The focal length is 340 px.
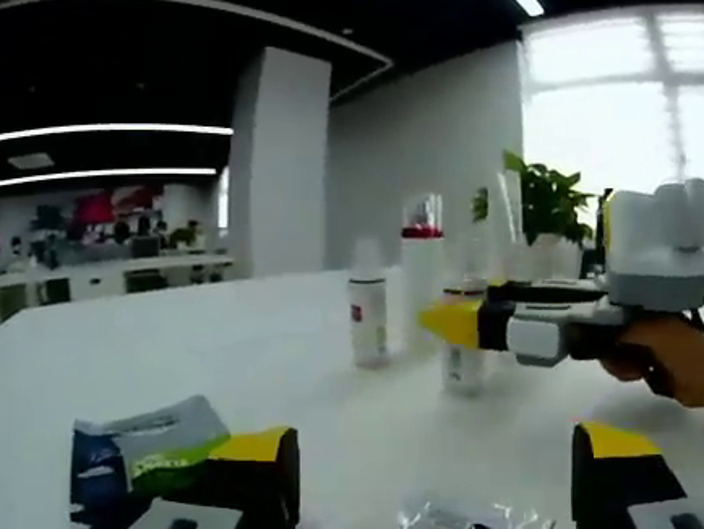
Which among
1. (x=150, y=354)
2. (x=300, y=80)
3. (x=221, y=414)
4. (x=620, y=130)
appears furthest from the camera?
(x=300, y=80)

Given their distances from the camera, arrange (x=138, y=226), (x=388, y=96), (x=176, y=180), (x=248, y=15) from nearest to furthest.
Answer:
(x=248, y=15), (x=388, y=96), (x=138, y=226), (x=176, y=180)

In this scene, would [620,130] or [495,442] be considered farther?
[620,130]

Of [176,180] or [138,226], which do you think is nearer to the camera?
[138,226]

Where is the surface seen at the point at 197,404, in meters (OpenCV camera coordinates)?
(-0.125, 0.104, 0.232)

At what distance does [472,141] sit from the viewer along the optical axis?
244.4cm

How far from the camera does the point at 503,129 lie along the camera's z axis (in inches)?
88.01

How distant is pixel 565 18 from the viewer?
1720 millimetres

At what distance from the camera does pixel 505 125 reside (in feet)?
7.28

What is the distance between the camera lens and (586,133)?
5.763ft

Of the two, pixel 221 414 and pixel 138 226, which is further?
pixel 138 226

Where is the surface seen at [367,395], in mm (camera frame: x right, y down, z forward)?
(9, 101, 256)

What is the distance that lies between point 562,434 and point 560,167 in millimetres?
2285

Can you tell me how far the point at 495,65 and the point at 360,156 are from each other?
5.368 ft

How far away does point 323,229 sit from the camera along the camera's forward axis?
2.98 m

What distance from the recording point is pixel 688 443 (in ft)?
0.36

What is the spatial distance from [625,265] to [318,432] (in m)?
0.21

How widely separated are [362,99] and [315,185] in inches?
50.58

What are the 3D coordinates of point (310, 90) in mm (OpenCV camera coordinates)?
(-441, -1558, 2827)

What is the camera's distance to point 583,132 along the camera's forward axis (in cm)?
177.4

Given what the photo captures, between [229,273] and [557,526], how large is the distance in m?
3.09

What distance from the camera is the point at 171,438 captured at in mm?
179

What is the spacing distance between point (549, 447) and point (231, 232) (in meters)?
3.04
